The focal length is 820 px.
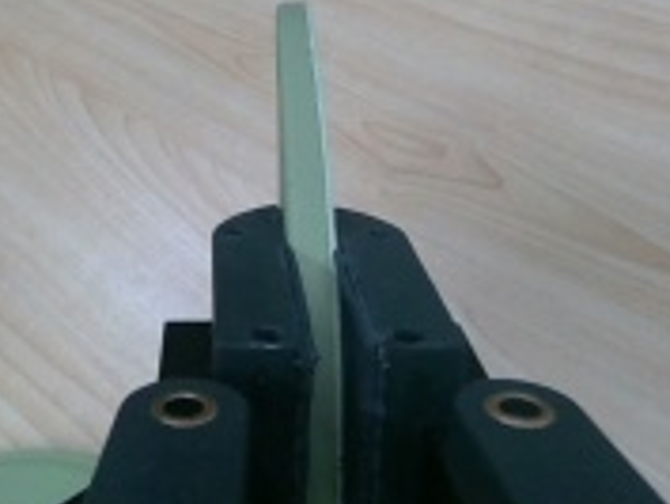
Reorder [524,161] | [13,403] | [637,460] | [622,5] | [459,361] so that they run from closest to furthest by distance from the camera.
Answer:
[459,361]
[637,460]
[13,403]
[524,161]
[622,5]

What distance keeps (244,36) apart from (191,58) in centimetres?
2.6

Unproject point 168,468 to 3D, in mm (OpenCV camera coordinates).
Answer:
(-13, 17, 65)

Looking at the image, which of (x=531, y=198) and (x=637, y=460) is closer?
(x=637, y=460)

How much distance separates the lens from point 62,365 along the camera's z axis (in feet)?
0.980

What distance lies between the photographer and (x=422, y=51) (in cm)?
35.0

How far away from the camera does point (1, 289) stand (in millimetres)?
319

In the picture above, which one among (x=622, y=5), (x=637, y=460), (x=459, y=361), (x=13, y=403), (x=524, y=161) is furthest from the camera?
(x=622, y=5)

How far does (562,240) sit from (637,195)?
3.2cm

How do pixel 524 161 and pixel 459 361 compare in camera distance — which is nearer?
pixel 459 361

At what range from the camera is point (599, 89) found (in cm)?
32.8

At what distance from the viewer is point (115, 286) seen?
313 millimetres

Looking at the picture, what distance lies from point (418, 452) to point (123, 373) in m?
0.230

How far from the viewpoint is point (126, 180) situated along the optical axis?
337mm

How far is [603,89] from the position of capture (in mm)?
328

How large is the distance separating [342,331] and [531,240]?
0.218 meters

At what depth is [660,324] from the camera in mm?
278

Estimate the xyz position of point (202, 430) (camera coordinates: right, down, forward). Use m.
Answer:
(-0.011, 0.015, 0.070)

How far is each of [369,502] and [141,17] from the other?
345 mm

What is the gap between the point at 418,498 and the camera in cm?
8.4

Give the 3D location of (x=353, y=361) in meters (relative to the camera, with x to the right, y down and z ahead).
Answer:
(0.002, 0.011, 0.087)

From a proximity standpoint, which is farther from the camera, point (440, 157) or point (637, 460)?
point (440, 157)
